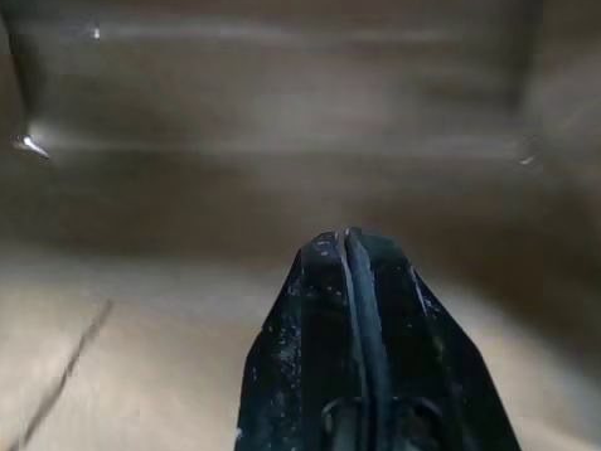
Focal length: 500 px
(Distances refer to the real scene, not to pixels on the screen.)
How far do you reckon pixel [388, 353] is from pixel [383, 311]?
around 0.7 centimeters
For this image, determine the depth of pixel [364, 274].
around 7.8 centimeters
Please tell me the depth of pixel [383, 311] as seen from the camera.
around 7.1 centimeters
